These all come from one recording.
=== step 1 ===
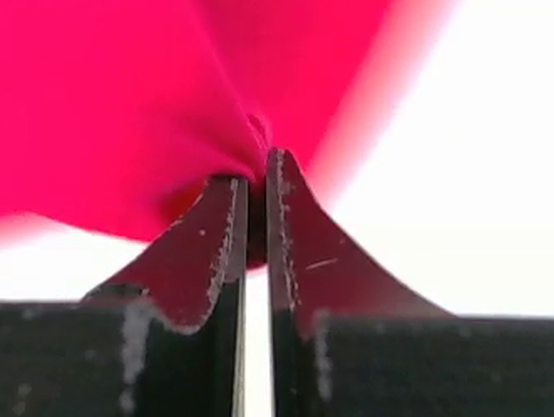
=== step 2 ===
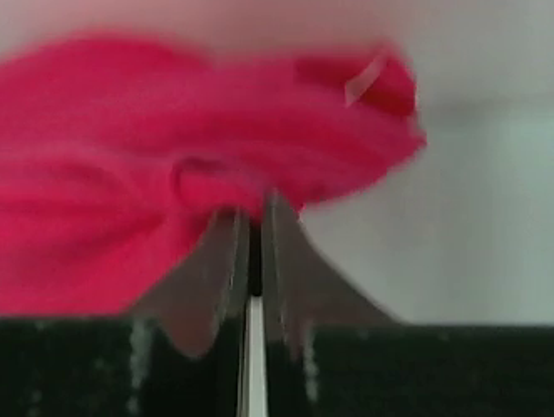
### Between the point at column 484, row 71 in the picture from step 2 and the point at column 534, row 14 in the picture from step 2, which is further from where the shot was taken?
the point at column 484, row 71 in the picture from step 2

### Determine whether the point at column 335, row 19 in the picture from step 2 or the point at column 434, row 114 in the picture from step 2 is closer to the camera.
the point at column 335, row 19 in the picture from step 2

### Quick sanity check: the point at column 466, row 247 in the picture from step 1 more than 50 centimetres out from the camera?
no

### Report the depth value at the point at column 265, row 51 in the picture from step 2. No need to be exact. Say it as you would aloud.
fifty-nine centimetres

